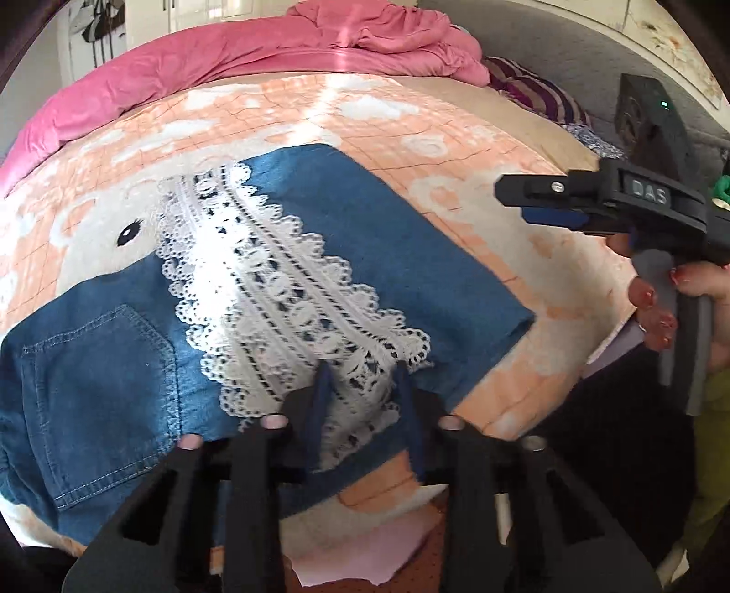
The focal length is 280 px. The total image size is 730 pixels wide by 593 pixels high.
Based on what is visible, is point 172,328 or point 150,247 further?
point 150,247

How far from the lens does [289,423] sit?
7.6cm

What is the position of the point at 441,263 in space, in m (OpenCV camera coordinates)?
(0.046, -0.021, 0.159)

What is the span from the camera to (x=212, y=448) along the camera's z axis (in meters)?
0.063

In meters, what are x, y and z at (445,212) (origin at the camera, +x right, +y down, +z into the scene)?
(0.070, -0.074, 0.221)

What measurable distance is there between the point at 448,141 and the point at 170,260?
351 millimetres

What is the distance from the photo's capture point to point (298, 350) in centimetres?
12.2

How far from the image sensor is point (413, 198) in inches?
9.00

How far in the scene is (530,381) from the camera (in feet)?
0.524

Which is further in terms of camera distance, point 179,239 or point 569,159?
point 569,159

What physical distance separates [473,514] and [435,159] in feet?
1.061

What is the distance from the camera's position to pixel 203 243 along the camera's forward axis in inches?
5.52

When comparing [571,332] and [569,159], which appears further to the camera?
[569,159]

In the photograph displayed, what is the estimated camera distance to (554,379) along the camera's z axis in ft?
0.549

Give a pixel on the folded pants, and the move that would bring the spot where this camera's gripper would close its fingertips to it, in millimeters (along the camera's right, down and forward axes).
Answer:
(292,283), offset (-34, -43, 4)

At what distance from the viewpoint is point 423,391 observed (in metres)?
0.098

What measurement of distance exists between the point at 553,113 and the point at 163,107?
119.1cm

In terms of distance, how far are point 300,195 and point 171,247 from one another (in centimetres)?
9.4
